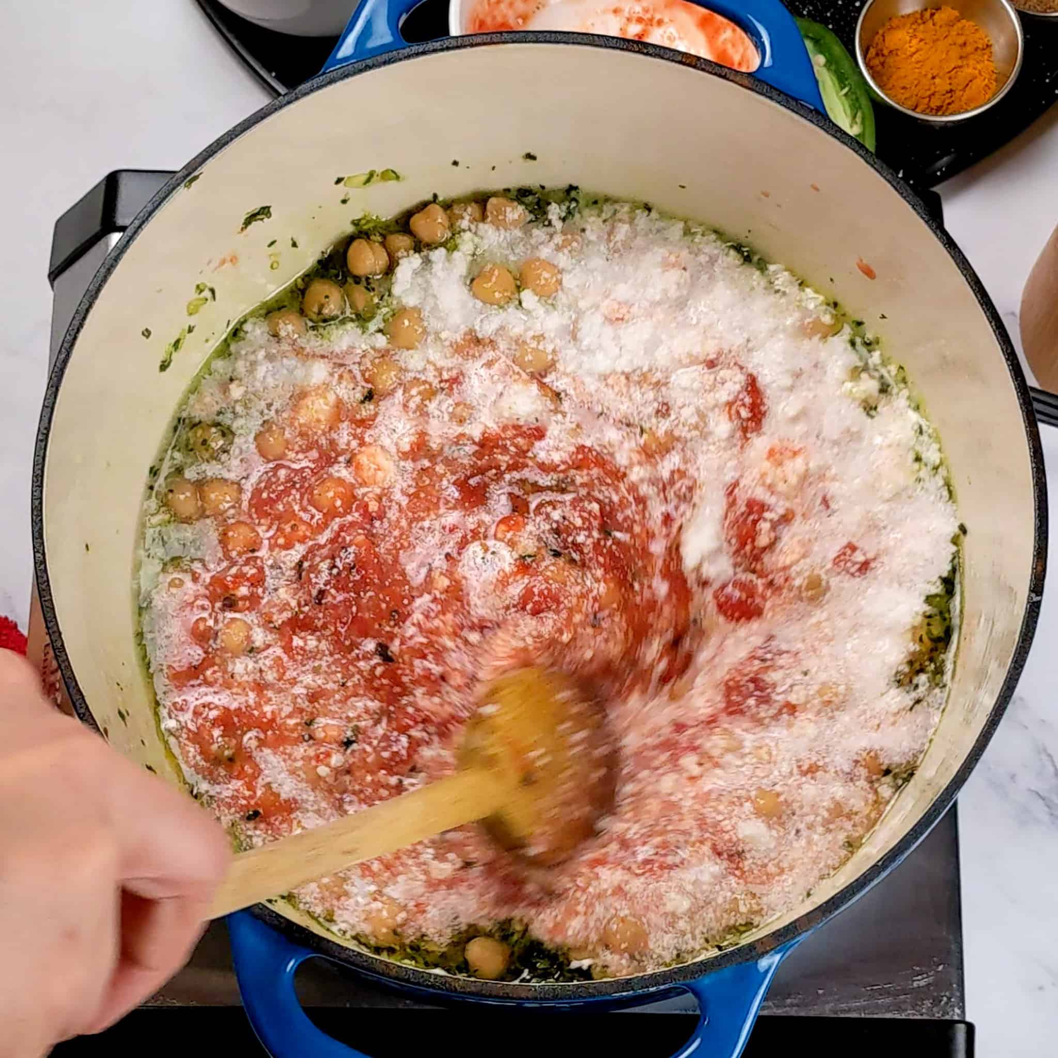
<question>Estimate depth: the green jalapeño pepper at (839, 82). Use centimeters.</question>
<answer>54.2 cm</answer>
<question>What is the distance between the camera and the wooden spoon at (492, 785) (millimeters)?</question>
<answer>441 mm</answer>
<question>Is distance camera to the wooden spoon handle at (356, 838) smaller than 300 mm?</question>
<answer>no</answer>
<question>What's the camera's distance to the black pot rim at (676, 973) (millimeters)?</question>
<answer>404 mm</answer>
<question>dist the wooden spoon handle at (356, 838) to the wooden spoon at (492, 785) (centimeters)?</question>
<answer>5.3 cm</answer>
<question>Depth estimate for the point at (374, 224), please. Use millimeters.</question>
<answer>505 mm</answer>
